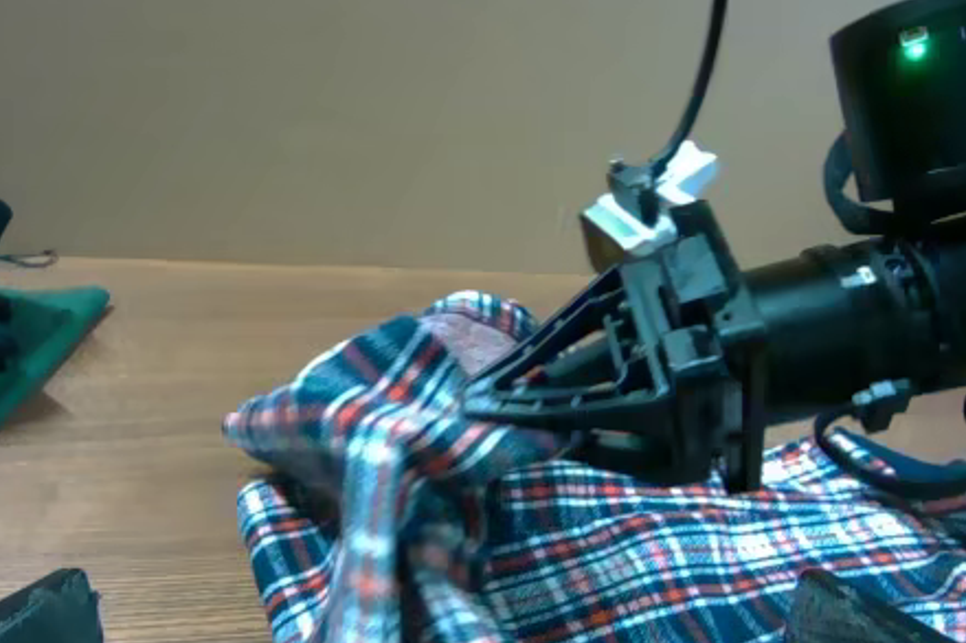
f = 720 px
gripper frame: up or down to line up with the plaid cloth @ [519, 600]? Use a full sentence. To aim directly at the plaid cloth @ [519, 600], the end effector must shift, in its own frame, down.
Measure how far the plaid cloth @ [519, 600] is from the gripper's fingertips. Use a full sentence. The distance separating the plaid cloth @ [519, 600] from the fingertips is 22.5 cm.
